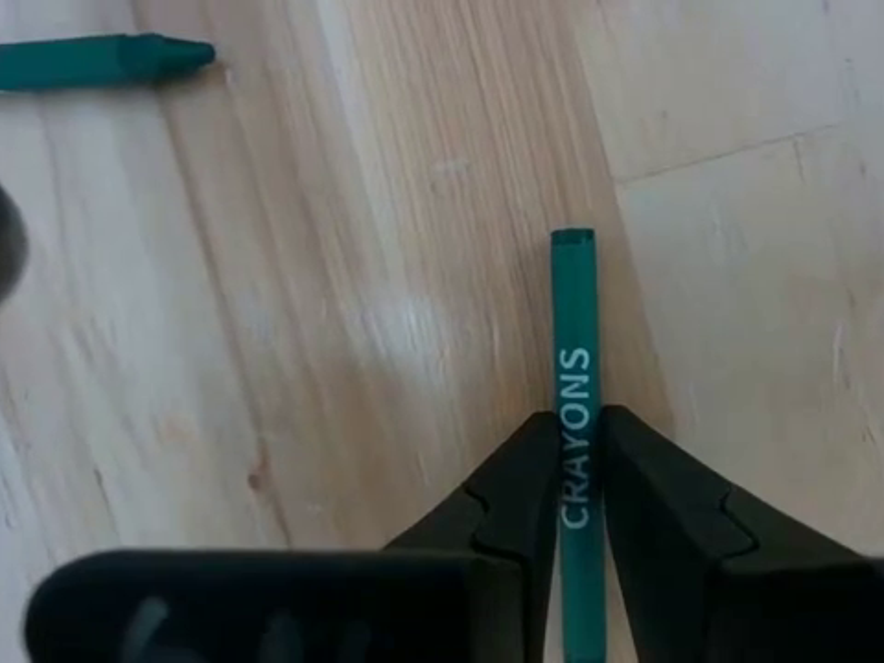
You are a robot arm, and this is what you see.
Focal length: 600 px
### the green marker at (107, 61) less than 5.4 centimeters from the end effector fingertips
nope

